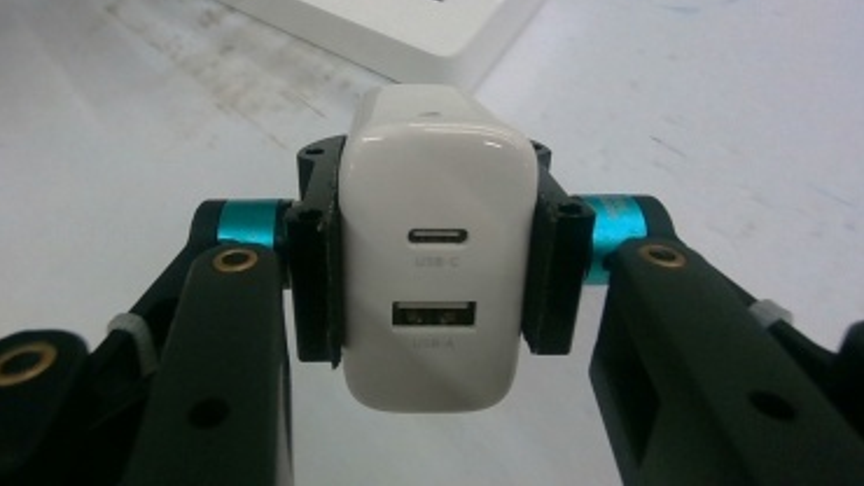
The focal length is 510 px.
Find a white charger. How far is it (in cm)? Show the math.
Pixel: (437, 251)
Edge pixels: (344, 248), (526, 248)
Apparent size = 526 - 344 = 182 px
Actual size ~ 3.2 cm
Depth = focal length * actual size / apparent size = 510 * 3.2 / 182 = 9.0 cm
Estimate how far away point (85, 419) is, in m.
0.056
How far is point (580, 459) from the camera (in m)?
0.152
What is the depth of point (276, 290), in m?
0.069
